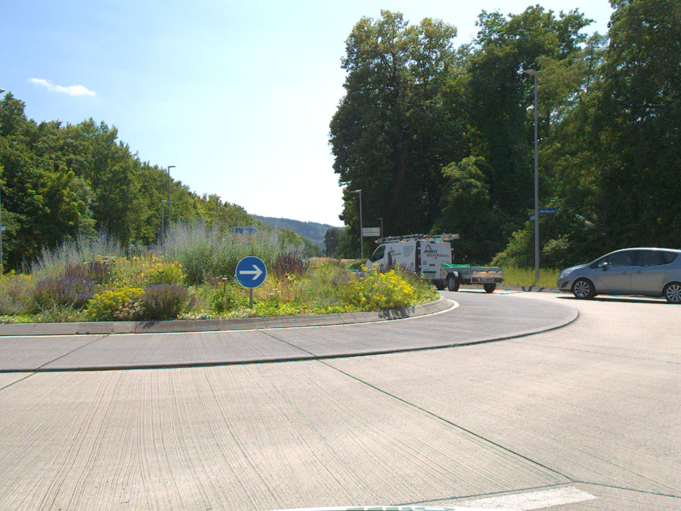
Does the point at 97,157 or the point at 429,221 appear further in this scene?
the point at 97,157

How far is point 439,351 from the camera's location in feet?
32.2

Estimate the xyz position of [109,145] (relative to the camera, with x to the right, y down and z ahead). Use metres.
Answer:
(-25.04, -11.31, 75.29)

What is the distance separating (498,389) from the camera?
7334 mm

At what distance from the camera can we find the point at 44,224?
5725 cm

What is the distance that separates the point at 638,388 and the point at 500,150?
175 ft

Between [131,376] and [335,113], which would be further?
[335,113]

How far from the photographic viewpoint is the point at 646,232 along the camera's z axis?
35982mm

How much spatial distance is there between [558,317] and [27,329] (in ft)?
32.3

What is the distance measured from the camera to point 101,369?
8467mm

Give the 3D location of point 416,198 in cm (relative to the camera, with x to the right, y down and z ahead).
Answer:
(664, -472, 5936)

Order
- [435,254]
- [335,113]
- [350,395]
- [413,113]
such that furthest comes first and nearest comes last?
[335,113] → [413,113] → [435,254] → [350,395]

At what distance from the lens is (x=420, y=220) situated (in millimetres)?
59115

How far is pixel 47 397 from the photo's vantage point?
23.3 feet

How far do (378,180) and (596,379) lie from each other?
50.0m

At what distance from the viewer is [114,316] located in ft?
39.9

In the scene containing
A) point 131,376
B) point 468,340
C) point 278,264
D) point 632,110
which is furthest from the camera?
point 632,110

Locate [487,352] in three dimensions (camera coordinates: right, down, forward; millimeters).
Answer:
(2076, 1311, 9677)

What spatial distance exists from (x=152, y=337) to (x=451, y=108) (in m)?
50.9

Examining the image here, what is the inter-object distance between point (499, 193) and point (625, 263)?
128ft

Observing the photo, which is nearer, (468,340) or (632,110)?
(468,340)

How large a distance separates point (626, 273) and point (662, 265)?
1.03 meters

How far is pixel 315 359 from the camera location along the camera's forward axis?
359 inches
